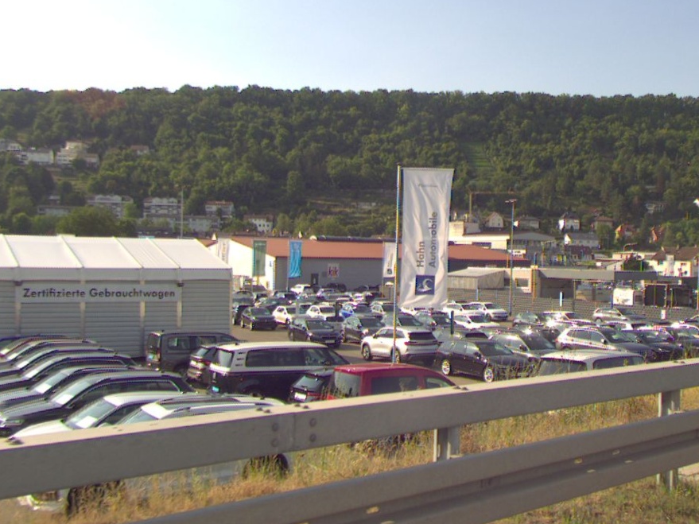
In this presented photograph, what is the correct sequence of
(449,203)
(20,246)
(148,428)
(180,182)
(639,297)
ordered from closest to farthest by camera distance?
(148,428), (449,203), (20,246), (180,182), (639,297)

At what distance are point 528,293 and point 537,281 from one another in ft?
19.0

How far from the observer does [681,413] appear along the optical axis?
25.0 feet

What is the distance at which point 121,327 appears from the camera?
3492cm

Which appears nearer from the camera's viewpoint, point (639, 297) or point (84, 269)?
point (84, 269)

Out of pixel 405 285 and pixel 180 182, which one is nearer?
pixel 405 285

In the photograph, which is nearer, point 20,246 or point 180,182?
point 20,246

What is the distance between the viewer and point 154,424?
42.3 feet

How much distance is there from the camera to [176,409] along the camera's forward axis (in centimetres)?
1350

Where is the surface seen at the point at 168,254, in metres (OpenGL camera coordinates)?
(-8.50, 0.30, -37.87)

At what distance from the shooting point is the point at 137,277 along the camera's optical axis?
35.2m

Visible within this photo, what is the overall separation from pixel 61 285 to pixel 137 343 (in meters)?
4.01

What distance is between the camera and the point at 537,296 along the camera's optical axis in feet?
258

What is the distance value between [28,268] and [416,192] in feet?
59.1

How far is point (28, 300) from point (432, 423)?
69.3 ft

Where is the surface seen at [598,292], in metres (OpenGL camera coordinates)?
(24.67, -2.87, -76.71)

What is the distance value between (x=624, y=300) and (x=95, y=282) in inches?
1957

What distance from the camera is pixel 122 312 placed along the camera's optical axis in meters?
34.9

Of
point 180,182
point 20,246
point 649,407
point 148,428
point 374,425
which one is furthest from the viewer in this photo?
point 180,182

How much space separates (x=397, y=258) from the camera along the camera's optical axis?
23308 mm

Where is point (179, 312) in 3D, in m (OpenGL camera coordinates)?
(-7.63, -2.18, -36.15)

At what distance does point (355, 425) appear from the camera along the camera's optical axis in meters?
17.5

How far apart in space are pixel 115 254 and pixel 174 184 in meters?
24.0
